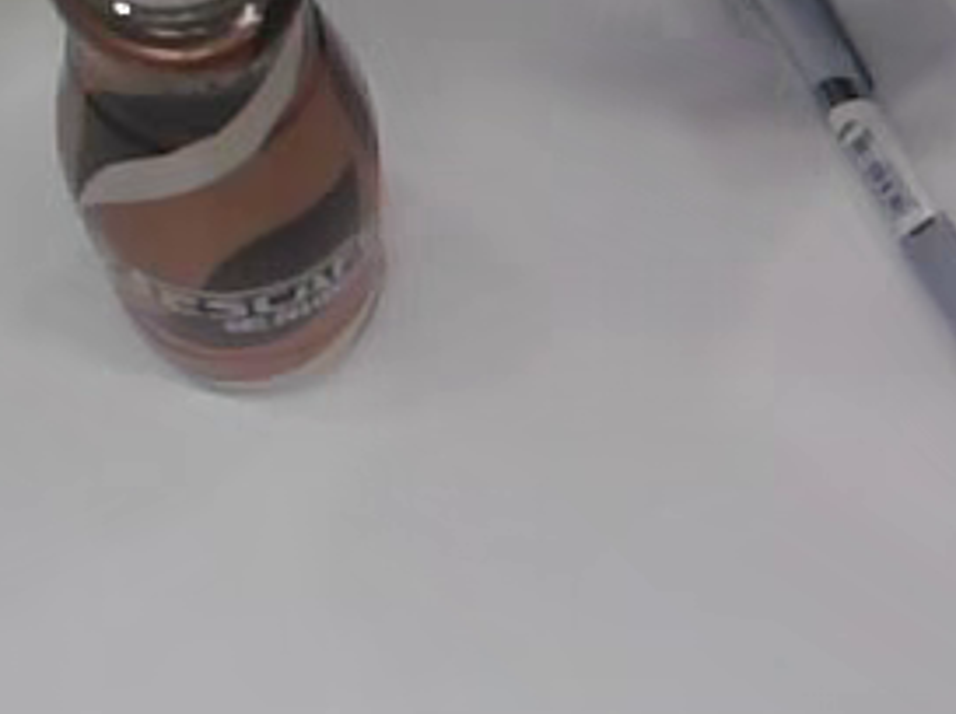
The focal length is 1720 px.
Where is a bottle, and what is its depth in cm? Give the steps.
Position in the image: (218, 138)
Edge pixels: (60, 110), (360, 79)
Size in the image = sqrt((360 - 60)^2 + (110 - 79)^2) = 302 px
True size: about 5.2 cm
Depth = focal length * true size / size in the image = 1720 * 5.2 / 302 = 29.6 cm
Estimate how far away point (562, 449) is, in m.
0.39
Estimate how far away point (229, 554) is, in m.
0.38
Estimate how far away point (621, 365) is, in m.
0.39
